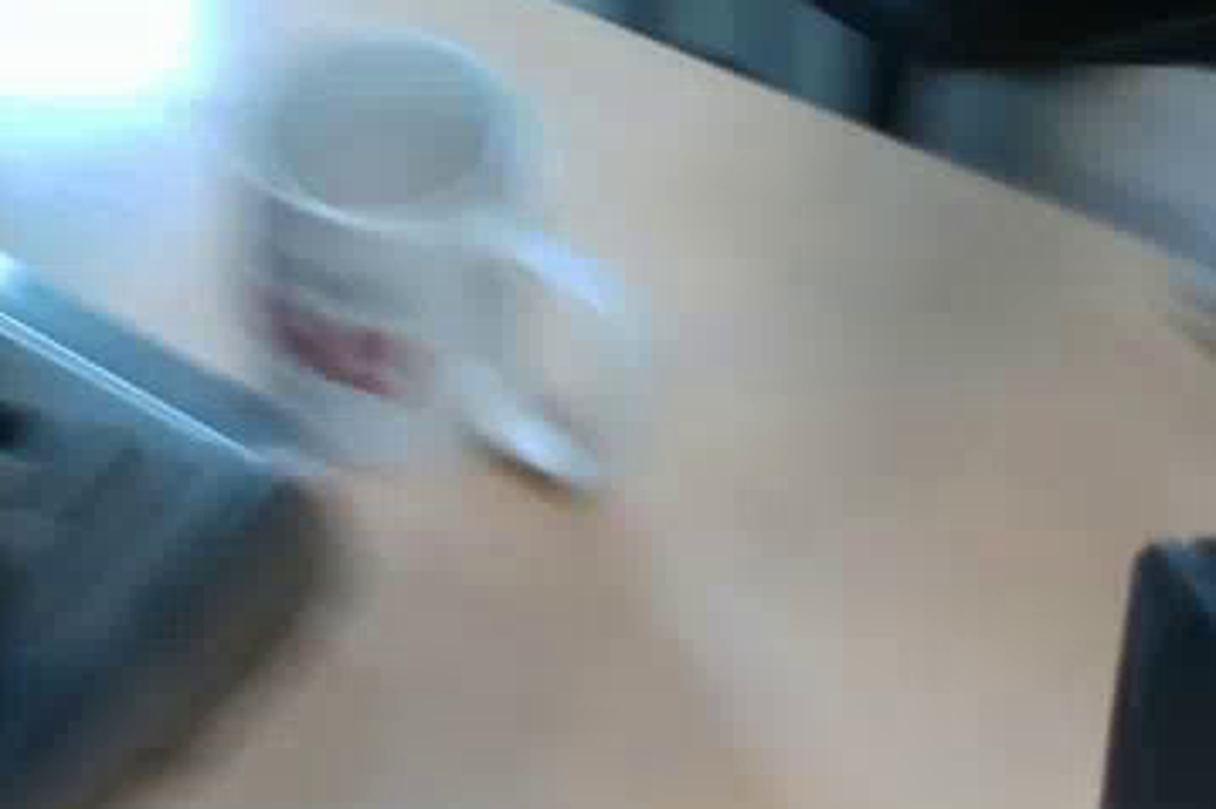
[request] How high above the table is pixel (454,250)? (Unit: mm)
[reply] Its height is 90 mm.
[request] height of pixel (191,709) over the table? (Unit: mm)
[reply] It's 36 mm up.
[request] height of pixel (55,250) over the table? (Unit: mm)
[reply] Its height is 0 mm.
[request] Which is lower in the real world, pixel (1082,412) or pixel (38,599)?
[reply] It's pixel (1082,412).
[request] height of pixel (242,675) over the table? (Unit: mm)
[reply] Its height is 29 mm.
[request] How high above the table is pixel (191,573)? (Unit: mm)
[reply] It's 58 mm up.
